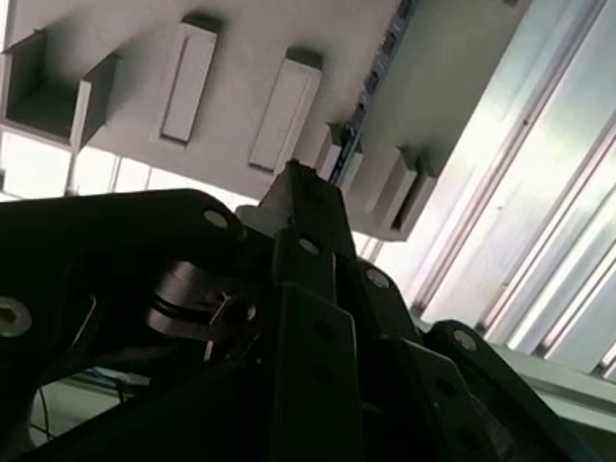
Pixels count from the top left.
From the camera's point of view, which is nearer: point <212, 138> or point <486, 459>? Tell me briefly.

Point <486, 459>, by the look of it.

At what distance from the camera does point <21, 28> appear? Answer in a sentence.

It's roughly 26.9cm from the lens.

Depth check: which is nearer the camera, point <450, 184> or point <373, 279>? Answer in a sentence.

Point <373, 279> is closest.

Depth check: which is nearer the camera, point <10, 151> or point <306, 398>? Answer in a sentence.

Point <306, 398> sits closer.

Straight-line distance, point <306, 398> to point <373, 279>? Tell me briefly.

roughly 5.0cm

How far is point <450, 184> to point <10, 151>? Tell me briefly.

roughly 22.1cm

